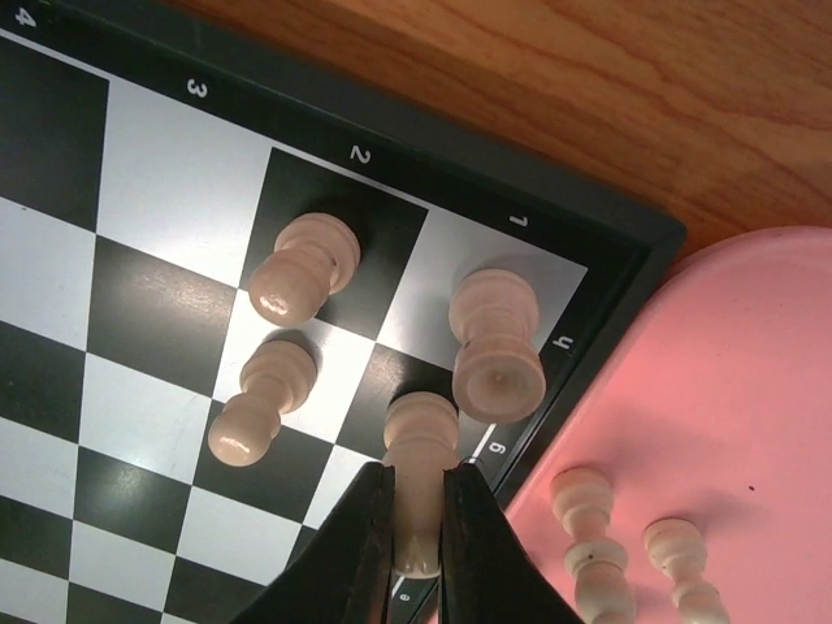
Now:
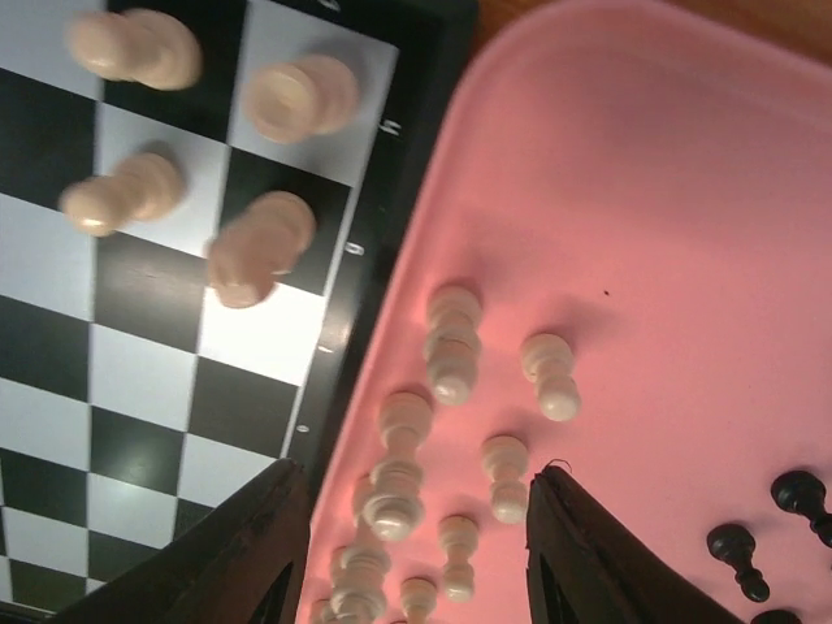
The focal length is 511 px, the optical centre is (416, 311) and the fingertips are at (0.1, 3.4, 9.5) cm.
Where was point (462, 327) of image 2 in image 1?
[610, 542]
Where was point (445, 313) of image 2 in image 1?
[582, 510]
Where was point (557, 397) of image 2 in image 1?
[703, 615]
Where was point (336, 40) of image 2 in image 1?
[519, 256]
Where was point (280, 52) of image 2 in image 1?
[455, 261]
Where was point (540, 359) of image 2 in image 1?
[674, 554]
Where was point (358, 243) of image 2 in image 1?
[500, 442]
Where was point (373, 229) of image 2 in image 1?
[521, 429]
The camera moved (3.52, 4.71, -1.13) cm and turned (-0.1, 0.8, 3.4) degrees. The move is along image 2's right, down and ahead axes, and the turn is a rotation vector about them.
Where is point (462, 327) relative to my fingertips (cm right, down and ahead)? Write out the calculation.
Match in image 1: (610, 542)
Lens distortion: small
Corrected for the turn = (610, 542) rotated by (0.1, -0.8, -3.4) degrees = (615, 528)
Disparity in y = 528 - 327 = 201 px
Pixels from centre = 528 - 311 = 217 px
Depth = (focal length * move down - pixels from centre * move ahead) / disparity = (511 * 4.71 - 217 * (-1.13)) / 201 = (2406.81 - (-245.21)) / 201 = 2652.02 / 201 = 13.2 cm
Right of the camera = (x - centre x) * depth / focal length = (462 - 416) * 13.2 / 511 = 1.2 cm
Down from the camera = (y - centre y) * depth / focal length = (327 - 311) * 13.2 / 511 = 0.4 cm
Offset = (right, down, depth) - fingertips = (1.2, 0.4, 13.2) - (0.1, 3.4, 9.5) = (1.1, -3.0, 3.7) cm
Between the fingers? no
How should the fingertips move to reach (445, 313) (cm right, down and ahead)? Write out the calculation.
Match in image 1: (582, 510)
Lens distortion: small
Corrected for the turn = (582, 510) rotated by (0.1, -0.8, -3.4) degrees = (585, 498)
Disparity in y = 498 - 313 = 185 px
Pixels from centre = 498 - 311 = 187 px
Depth = (focal length * move down - pixels from centre * move ahead) / disparity = (511 * 4.71 - 187 * (-1.13)) / 185 = (2406.81 - (-211.31)) / 185 = 2618.12 / 185 = 14.2 cm
Right of the camera = (x - centre x) * depth / focal length = (445 - 416) * 14.2 / 511 = 0.8 cm
Down from the camera = (y - centre y) * depth / focal length = (313 - 311) * 14.2 / 511 = 0.1 cm
Offset = (right, down, depth) - fingertips = (0.8, 0.1, 14.2) - (0.1, 3.4, 9.5) = (0.7, -3.3, 4.7) cm
Between the fingers? no
